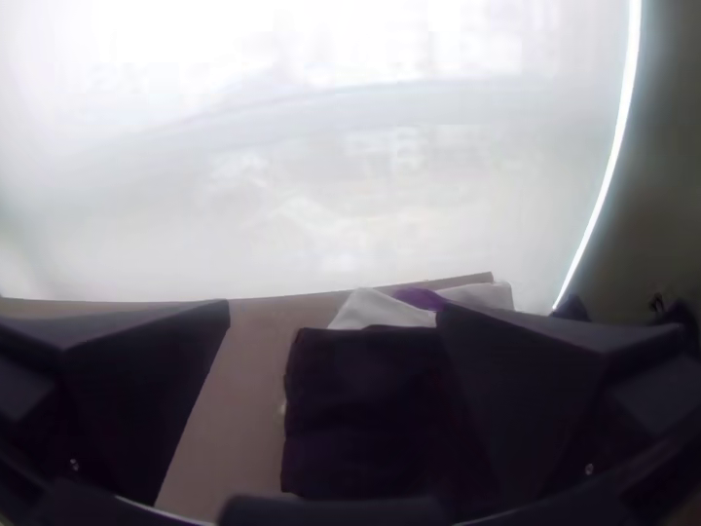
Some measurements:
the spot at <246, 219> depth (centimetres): 55.3
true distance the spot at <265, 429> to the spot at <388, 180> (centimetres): 39.1
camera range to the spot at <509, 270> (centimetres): 64.6
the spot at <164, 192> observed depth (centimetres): 50.9
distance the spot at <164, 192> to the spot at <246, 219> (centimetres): 15.9
